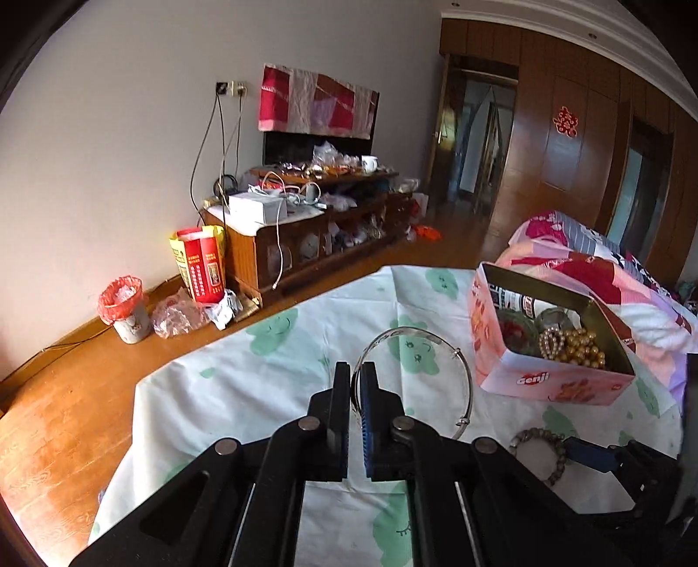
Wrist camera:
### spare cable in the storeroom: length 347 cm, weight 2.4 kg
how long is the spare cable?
347 cm

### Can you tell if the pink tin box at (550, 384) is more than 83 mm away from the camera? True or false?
True.

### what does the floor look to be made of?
wood, or a wood-look laminate

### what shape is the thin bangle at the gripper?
It's a round, open ring.

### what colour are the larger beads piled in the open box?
gold

